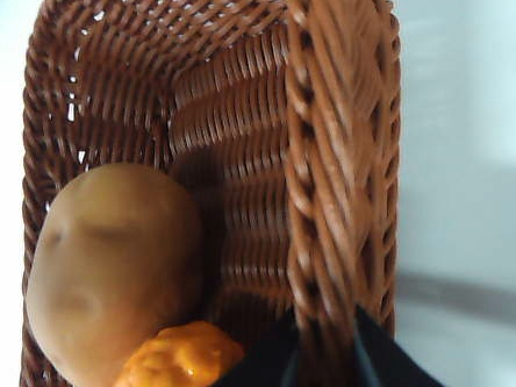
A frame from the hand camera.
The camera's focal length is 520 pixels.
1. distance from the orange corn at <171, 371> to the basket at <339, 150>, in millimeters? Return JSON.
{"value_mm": 105}
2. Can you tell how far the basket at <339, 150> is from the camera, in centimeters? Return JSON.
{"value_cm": 11.2}
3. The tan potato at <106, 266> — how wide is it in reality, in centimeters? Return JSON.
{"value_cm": 7.8}
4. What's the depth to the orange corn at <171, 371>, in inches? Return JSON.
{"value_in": 6.8}
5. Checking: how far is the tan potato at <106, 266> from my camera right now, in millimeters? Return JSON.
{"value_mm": 189}
